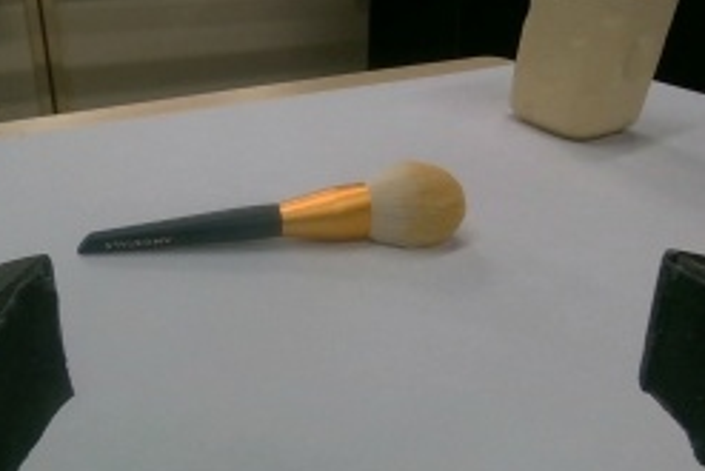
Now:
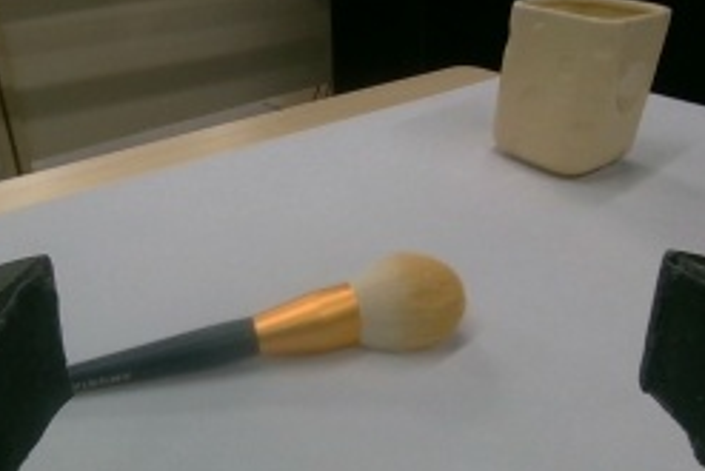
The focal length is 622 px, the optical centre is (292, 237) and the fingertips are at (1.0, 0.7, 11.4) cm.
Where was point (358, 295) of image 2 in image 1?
[371, 191]
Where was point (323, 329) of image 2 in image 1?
[338, 219]
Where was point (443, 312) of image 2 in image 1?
[445, 211]
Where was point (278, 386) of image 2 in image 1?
[294, 264]
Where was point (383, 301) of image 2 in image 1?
[393, 196]
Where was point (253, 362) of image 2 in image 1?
[275, 241]
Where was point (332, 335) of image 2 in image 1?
[345, 226]
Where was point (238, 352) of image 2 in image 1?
[263, 231]
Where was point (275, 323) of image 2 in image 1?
[297, 210]
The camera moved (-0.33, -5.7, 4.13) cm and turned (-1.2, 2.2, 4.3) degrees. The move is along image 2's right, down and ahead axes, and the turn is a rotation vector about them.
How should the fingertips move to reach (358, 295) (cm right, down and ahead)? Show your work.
In image 1: (371, 191)
Lens distortion: small
With the camera's turn undone = (371, 191) rotated by (1.2, -2.2, -4.3) degrees = (343, 173)
Disparity in y = 173 − 295 = -122 px
Pixels from centre = 173 − 237 = -64 px
Depth = (focal length × move down − pixels from centre × move ahead) ÷ disparity = (622 × (-5.7) − (-64) × 4.13) ÷ (-122) = (-3545.4 − (-264.32)) ÷ (-122) = -3281.08 ÷ (-122) = 26.9 cm
Right of the camera = (x − centre x) × depth ÷ focal length = (358 − 292) × 26.9 ÷ 622 = 2.9 cm
Down from the camera = (y − centre y) × depth ÷ focal length = (295 − 237) × 26.9 ÷ 622 = 2.5 cm
Offset = (right, down, depth) − fingertips = (2.9, 2.5, 26.9) − (1.0, 0.7, 11.4) = (1.9, 1.8, 15.5) cm
Between the fingers? no
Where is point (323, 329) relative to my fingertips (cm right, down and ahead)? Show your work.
In image 1: (338, 219)
Lens distortion: small
With the camera's turn undone = (338, 219) rotated by (1.2, -2.2, -4.3) degrees = (312, 204)
Disparity in y = 204 − 329 = -125 px
Pixels from centre = 204 − 237 = -33 px
Depth = (focal length × move down − pixels from centre × move ahead) ÷ disparity = (622 × (-5.7) − (-33) × 4.13) ÷ (-125) = (-3545.4 − (-136.29)) ÷ (-125) = -3409.11 ÷ (-125) = 27.3 cm
Right of the camera = (x − centre x) × depth ÷ focal length = (323 − 292) × 27.3 ÷ 622 = 1.4 cm
Down from the camera = (y − centre y) × depth ÷ focal length = (329 − 237) × 27.3 ÷ 622 = 4.0 cm
Offset = (right, down, depth) − fingertips = (1.4, 4.0, 27.3) − (1.0, 0.7, 11.4) = (0.4, 3.3, 15.9) cm
Between the fingers? no
